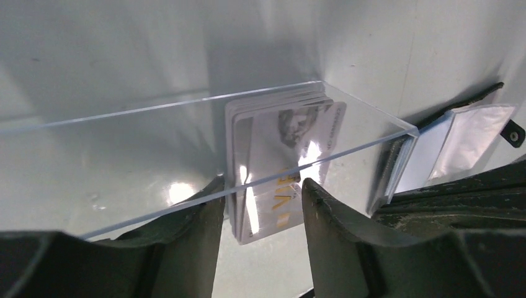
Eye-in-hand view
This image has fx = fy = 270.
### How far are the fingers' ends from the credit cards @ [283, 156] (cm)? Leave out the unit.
2

